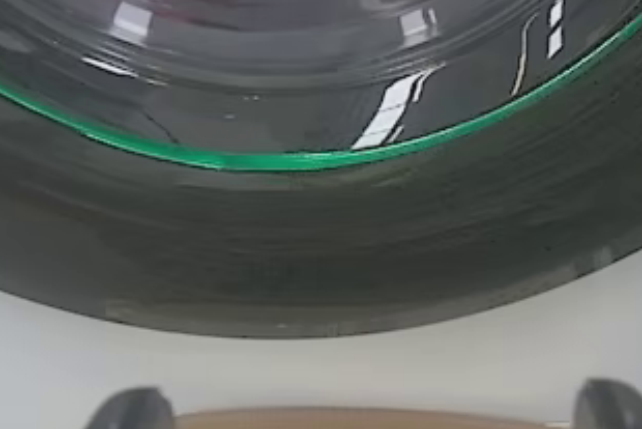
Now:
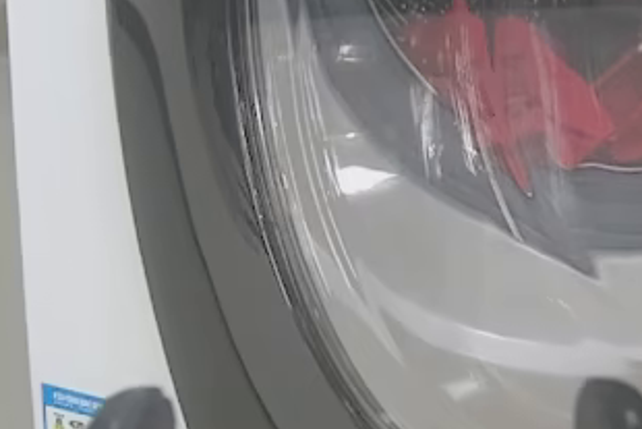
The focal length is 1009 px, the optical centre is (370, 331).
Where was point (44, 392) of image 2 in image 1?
out of view
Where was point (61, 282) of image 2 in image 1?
out of view
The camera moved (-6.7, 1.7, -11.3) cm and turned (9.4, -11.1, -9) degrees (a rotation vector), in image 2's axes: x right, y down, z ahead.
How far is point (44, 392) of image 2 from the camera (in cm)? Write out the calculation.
In image 1: out of view, so can't triangulate
Estimated depth ≈ 62.5 cm
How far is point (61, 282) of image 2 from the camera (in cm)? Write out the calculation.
In image 1: out of view, so can't triangulate
Estimated depth ≈ 57.9 cm
